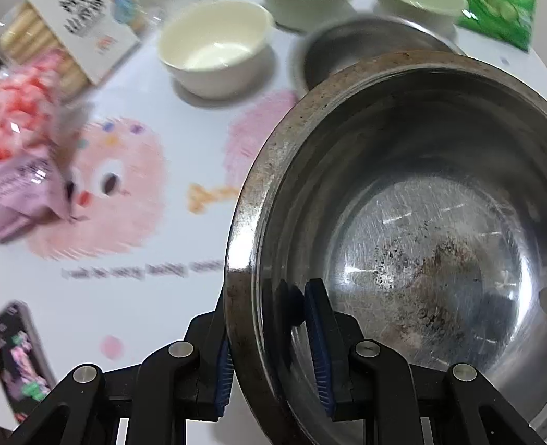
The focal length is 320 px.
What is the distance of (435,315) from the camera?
0.130m

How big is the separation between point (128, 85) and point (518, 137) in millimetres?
364

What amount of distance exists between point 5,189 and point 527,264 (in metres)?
0.390

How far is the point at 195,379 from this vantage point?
72 millimetres

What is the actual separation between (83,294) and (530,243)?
32.3cm

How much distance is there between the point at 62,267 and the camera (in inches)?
9.81

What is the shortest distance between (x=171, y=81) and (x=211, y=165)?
0.404ft

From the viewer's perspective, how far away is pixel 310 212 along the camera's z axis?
0.122 meters

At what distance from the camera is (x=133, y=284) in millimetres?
242

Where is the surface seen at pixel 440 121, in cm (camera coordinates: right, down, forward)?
(7.7, -4.5, 12.7)

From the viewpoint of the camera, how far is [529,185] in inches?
4.85

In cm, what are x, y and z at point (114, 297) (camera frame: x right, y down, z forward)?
(-13.2, 6.4, 23.9)

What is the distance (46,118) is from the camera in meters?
0.229

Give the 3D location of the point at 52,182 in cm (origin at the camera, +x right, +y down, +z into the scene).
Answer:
(-19.6, -3.3, 23.4)

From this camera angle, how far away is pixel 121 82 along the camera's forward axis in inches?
12.51

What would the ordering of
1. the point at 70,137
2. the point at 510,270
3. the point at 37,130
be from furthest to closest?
the point at 70,137, the point at 37,130, the point at 510,270

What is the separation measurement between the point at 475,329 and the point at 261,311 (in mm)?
111

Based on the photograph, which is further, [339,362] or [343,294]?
[343,294]

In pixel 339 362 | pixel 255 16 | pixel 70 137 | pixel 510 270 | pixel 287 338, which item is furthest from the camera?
pixel 70 137

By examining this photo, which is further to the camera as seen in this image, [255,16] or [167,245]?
[255,16]

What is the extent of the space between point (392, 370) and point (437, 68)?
0.112 metres

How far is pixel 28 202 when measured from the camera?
0.226 meters
